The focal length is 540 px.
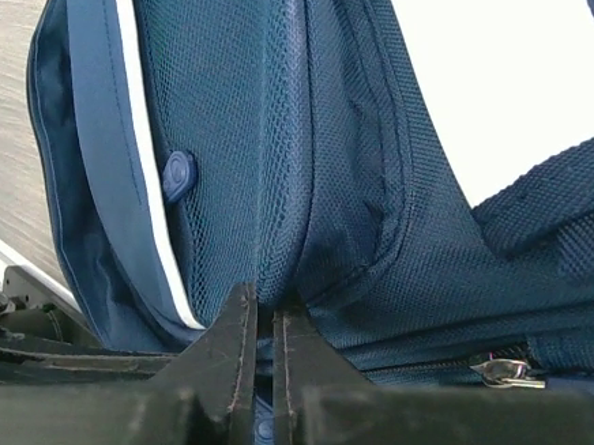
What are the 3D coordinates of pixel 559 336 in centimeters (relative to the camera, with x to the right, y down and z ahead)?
(5.9, 2.6, 12.1)

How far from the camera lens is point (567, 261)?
4.41 inches

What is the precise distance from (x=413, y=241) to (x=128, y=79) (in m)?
0.136

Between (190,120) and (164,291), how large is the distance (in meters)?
0.063

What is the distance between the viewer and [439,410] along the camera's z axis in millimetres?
34

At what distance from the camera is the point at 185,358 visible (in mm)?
92

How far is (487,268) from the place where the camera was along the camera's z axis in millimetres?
124

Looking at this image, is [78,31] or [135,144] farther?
[78,31]

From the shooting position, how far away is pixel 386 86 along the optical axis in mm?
137

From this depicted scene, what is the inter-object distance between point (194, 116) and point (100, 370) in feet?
0.304

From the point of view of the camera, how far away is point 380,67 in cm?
13.8

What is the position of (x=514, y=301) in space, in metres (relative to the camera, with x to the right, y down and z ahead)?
(0.049, 0.018, 0.122)

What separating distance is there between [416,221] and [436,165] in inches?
0.56

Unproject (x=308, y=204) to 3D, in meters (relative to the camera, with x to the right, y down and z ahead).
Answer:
(0.003, -0.004, 0.139)

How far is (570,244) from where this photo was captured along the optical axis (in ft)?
0.364

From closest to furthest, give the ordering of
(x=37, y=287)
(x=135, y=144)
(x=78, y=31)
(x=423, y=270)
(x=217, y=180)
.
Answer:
1. (x=423, y=270)
2. (x=217, y=180)
3. (x=135, y=144)
4. (x=78, y=31)
5. (x=37, y=287)

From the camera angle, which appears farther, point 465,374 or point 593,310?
point 465,374

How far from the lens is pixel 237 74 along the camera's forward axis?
0.171m

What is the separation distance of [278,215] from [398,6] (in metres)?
0.060

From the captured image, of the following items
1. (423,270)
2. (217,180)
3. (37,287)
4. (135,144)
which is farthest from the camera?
(37,287)

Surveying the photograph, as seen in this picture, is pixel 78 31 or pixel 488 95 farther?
pixel 78 31

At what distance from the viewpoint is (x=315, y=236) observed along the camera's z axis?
5.50 inches

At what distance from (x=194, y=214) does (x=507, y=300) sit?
109mm
